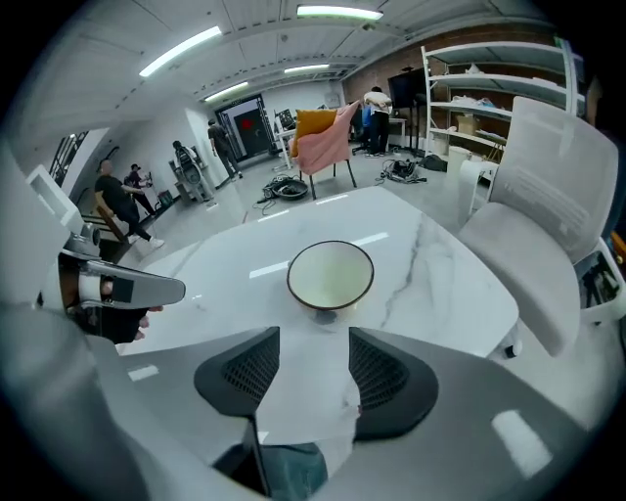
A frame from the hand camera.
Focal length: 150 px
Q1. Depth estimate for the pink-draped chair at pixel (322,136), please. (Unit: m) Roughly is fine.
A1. ~1.10 m

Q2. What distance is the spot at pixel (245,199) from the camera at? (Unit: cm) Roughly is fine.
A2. ~206 cm

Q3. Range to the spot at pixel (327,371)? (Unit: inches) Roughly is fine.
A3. ~6 in

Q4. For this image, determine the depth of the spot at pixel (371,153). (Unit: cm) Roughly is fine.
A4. ~252 cm

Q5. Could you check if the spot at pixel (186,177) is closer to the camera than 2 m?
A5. no

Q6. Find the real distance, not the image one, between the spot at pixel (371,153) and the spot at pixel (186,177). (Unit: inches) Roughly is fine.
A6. ~172 in

